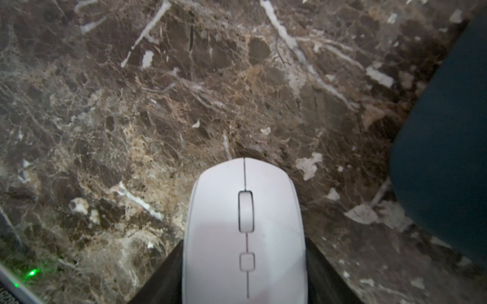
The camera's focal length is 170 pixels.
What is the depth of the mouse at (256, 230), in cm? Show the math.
True size: about 5.4 cm
Edges: (185, 230), (303, 230)
Size in the image = 303 - 185 = 118 px
Depth = focal length * true size / size in the image = 170 * 5.4 / 118 = 7.8 cm
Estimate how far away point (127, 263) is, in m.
0.129
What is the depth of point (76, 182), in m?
0.133
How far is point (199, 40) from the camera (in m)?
0.124
